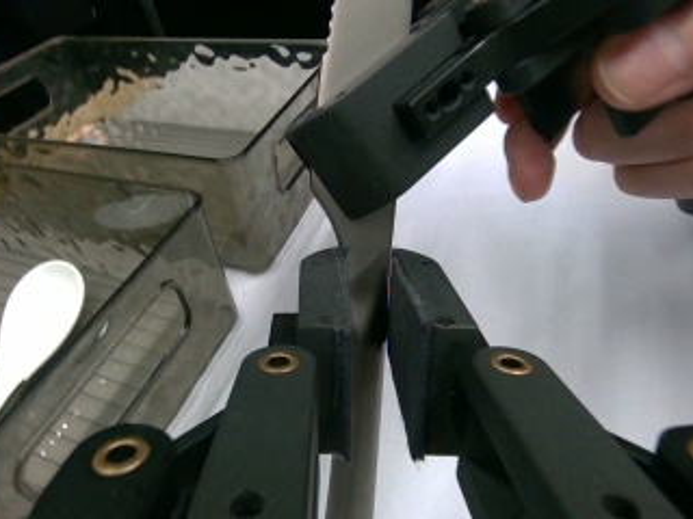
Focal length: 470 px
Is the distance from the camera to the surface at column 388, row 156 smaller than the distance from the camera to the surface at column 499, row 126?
yes
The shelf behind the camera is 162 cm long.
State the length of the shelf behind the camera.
The shelf is 162 cm long.
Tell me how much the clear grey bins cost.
Can't tell from the photo
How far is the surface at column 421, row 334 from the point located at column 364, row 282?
I get 0.025 m.
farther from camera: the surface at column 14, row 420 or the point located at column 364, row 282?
That's the surface at column 14, row 420.
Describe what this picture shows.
Black gripper jaws hold a pale knife upright while a hand at the right holds another black device against it, with see-through grey bins on the left over a white surface.
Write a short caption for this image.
A pale knife is held between black grippers beside translucent bins.
